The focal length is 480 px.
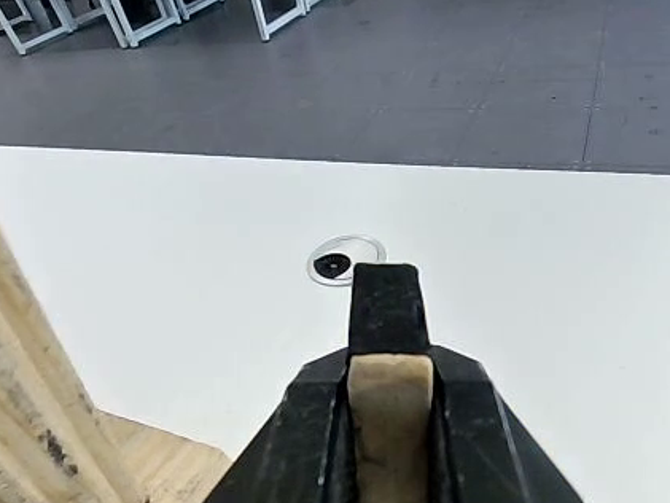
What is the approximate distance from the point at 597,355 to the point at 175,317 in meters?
0.270

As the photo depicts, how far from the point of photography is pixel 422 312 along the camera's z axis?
0.088m

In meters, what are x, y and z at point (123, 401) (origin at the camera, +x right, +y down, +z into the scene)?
(-0.124, 0.089, 0.293)

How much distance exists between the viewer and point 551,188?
0.364m

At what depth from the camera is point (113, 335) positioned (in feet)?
1.132

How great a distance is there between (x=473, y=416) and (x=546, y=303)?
0.782 feet

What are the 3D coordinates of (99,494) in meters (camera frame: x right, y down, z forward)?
(-0.084, 0.087, 0.174)

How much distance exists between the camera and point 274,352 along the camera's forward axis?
0.297 meters

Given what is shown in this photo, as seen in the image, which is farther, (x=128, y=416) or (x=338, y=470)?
(x=128, y=416)

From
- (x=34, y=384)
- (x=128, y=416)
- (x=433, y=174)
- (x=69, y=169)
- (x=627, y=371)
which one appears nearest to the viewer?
(x=34, y=384)

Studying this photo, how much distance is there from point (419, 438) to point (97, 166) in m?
0.579

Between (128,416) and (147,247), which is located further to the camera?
(147,247)

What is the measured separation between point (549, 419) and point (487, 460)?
0.620 feet

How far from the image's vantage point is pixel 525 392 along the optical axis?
23.3cm

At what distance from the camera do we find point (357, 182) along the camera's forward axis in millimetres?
435

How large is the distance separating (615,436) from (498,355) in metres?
0.072

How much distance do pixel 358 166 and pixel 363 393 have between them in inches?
15.63

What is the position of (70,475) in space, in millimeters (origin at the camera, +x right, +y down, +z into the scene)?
(-86, 73, 160)

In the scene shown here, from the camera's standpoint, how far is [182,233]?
433mm

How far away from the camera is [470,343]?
0.267 m

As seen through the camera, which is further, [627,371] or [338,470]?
[627,371]

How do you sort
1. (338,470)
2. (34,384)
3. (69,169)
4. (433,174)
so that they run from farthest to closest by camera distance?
(69,169) → (433,174) → (34,384) → (338,470)

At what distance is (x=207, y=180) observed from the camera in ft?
1.632
